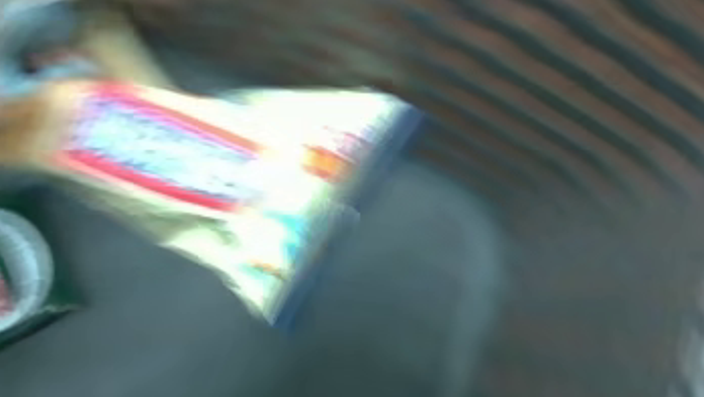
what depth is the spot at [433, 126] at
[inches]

14.6in

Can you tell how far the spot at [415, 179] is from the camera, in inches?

17.0in

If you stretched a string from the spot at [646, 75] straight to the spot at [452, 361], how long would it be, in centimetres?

22.5cm

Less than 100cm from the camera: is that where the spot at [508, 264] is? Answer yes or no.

yes

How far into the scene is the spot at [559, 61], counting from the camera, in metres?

0.302m

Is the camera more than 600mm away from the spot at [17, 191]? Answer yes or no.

no

